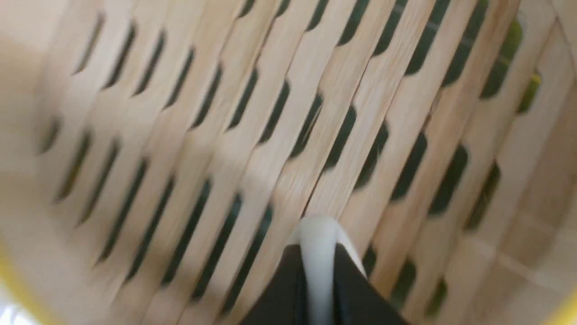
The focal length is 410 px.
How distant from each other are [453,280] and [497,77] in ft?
0.247

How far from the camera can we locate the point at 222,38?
170 millimetres

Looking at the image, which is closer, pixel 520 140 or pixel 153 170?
pixel 520 140

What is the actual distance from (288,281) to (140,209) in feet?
0.332

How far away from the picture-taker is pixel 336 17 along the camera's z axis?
162 mm

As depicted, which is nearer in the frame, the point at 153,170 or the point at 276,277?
the point at 276,277

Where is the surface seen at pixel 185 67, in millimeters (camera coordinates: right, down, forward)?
(-47, -43, 173)

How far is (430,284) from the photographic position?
14.7cm

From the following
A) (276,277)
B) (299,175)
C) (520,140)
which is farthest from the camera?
(299,175)

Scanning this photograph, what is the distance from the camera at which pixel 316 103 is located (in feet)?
0.532

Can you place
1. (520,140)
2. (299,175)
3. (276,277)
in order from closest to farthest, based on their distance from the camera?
(276,277)
(520,140)
(299,175)

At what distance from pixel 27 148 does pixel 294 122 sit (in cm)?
11.1

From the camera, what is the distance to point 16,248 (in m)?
0.150

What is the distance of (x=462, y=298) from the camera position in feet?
0.469

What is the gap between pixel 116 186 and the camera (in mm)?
170

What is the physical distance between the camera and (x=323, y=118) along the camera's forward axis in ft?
0.528

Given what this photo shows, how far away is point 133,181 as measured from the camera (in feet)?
0.560

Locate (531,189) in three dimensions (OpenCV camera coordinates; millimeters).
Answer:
(79, 7, 139)

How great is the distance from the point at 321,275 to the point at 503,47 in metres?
0.111

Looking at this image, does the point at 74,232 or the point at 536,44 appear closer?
the point at 536,44

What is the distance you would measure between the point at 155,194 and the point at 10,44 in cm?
8.0

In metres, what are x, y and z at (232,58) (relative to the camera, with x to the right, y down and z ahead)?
(-0.026, -0.046, 0.168)

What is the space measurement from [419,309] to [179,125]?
116mm
